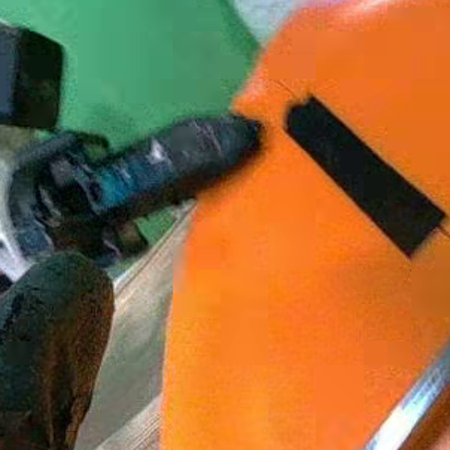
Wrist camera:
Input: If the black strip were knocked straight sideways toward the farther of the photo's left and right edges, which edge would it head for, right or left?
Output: Left
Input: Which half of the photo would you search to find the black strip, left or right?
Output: Right
